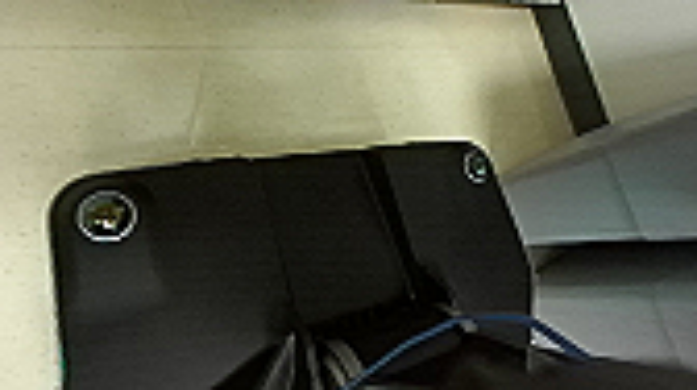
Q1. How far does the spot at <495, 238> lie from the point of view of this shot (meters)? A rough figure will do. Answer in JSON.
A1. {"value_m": 0.63}

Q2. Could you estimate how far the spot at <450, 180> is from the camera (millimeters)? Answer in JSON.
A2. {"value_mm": 625}

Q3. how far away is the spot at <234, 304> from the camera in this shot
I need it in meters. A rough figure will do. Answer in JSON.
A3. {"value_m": 0.43}

